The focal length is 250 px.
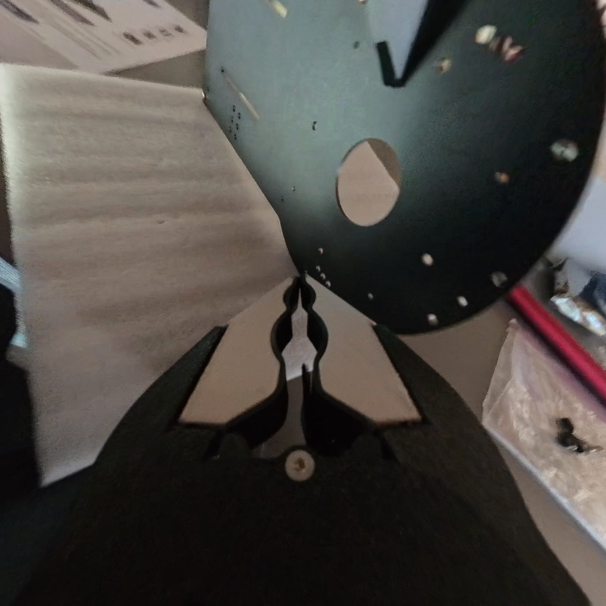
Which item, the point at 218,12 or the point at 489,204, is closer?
the point at 489,204

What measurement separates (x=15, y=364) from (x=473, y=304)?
20.5cm

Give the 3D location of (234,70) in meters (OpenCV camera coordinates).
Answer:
(-0.051, -0.173, 0.189)

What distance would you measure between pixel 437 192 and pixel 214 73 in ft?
0.72

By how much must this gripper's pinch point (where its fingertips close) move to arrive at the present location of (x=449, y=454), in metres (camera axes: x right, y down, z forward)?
(0.034, 0.049, -0.095)

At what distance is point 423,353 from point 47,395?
227mm

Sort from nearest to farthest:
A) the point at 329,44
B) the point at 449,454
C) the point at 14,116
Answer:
the point at 449,454 → the point at 329,44 → the point at 14,116

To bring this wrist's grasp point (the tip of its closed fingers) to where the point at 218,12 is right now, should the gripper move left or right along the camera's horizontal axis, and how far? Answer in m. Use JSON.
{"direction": "left", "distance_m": 0.061}

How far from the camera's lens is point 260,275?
0.18 meters

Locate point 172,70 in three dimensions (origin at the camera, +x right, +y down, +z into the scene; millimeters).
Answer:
(-128, -227, 249)

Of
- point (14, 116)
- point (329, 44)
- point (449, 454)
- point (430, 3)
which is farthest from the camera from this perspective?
point (14, 116)

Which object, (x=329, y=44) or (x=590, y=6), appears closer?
(x=590, y=6)

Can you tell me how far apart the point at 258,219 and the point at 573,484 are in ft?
1.02

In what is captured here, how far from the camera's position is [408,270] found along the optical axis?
122 mm

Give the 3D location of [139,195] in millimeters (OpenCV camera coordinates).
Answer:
(-111, -73, 173)

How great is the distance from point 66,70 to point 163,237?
17.4 cm

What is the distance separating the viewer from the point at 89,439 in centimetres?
11.5

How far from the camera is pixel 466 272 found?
4.06 inches

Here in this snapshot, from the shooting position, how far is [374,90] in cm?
11.3

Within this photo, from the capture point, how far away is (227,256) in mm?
175

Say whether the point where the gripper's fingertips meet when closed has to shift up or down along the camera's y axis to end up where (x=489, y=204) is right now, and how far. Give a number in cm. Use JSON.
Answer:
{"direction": "up", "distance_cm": 2.0}

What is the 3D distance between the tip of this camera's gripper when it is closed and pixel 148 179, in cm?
13.5

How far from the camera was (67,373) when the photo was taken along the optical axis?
121 mm

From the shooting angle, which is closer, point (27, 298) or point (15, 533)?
point (15, 533)

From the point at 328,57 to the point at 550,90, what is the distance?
3.92 inches

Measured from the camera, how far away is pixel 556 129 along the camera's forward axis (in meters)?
0.07

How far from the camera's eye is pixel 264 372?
7.7 cm
